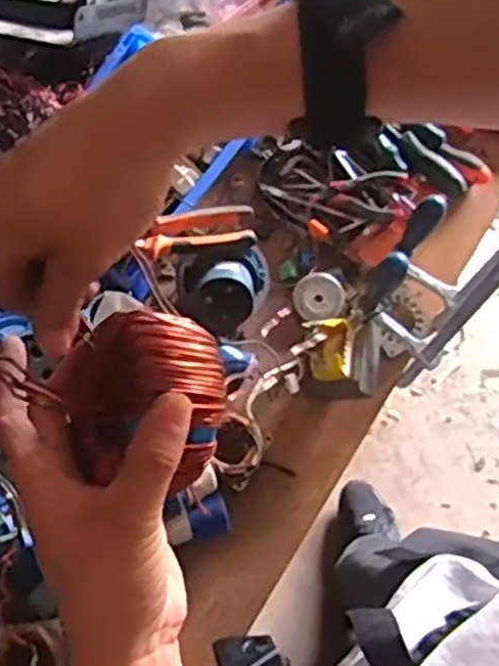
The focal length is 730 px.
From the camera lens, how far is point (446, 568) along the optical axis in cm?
61.2

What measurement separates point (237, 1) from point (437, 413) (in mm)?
985

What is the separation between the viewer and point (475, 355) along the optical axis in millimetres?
1694

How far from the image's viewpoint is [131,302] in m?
0.83

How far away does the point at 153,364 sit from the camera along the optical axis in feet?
1.04

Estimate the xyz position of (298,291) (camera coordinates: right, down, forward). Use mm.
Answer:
(60, -56, 937)

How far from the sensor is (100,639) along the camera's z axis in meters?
0.29

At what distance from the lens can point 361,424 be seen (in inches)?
35.70

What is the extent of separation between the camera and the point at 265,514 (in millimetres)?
842

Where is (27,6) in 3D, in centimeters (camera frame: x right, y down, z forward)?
(-29.9, -43.9, 94.4)

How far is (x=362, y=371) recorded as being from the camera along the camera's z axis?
852 millimetres

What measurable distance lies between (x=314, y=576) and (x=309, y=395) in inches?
28.64

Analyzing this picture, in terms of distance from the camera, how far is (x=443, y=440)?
1.62 metres

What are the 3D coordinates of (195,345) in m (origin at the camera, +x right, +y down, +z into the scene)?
(-0.026, 0.005, 0.338)

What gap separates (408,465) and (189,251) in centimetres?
93.5
